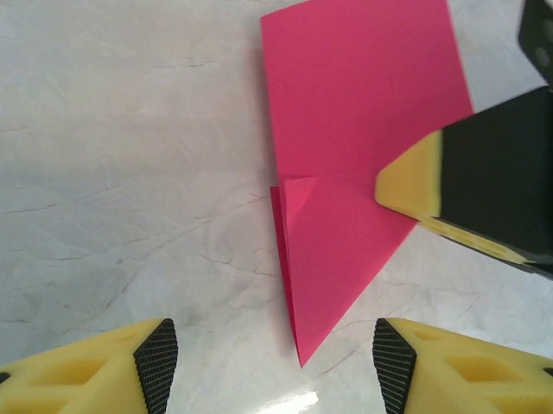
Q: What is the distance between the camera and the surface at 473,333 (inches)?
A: About 9.5 in.
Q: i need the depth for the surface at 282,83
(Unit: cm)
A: About 18.3 cm.
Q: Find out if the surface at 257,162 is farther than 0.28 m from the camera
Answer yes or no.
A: No.
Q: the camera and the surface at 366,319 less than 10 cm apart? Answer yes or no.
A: No.
